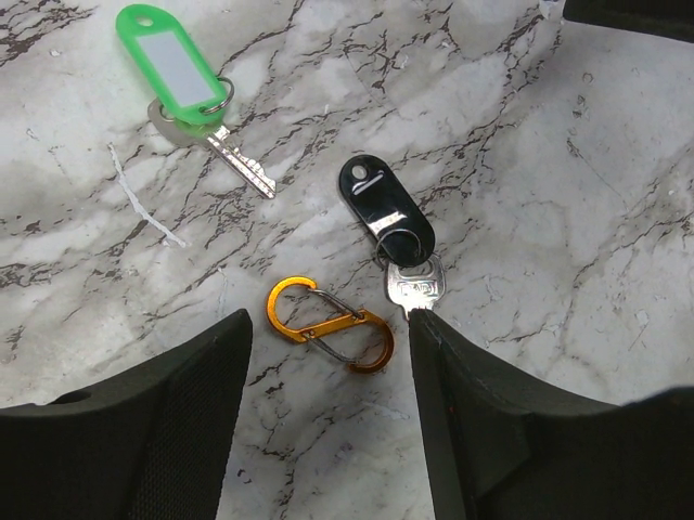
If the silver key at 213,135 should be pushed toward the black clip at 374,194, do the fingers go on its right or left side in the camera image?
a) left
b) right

a)

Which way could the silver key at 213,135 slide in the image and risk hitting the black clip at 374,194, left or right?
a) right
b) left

a)

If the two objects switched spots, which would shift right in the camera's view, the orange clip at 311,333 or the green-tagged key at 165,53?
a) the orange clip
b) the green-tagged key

b)

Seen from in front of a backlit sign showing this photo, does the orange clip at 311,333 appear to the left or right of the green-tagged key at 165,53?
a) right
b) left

a)

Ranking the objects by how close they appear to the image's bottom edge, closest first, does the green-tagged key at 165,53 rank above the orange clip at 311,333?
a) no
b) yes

a)

